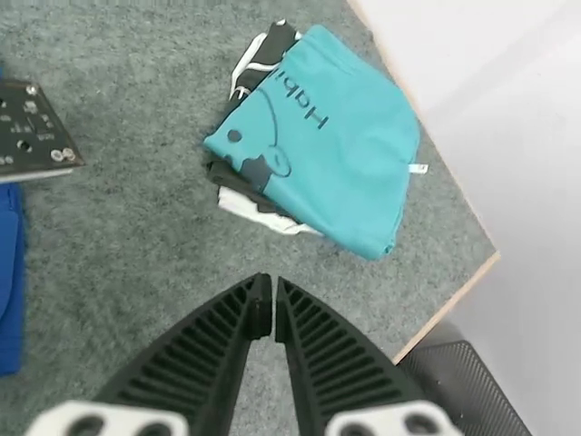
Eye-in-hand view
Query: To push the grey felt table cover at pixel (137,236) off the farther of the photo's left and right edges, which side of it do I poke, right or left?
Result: Left
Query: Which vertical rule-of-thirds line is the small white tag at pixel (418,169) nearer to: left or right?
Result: Right
